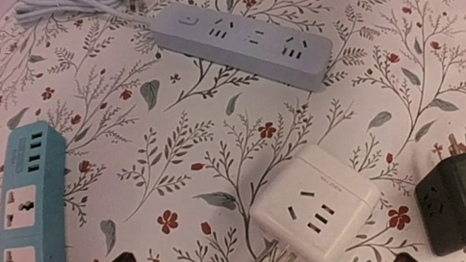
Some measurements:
Q1. Is it true that the white plug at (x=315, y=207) is anywhere but the right half of the image?
A1. No

Q2. Reading the picture upward from its lower edge, which comes last, the adapter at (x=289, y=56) or the white plug?
A2. The adapter

Q3. Suppose someone pokes the white plug so it slides left in the picture; does it go toward the centre or away from the centre of the frame?
A3. Toward the centre

Q4. If a flash went off at the camera, which object would its light reach last, the adapter or the white plug?
A4. The adapter

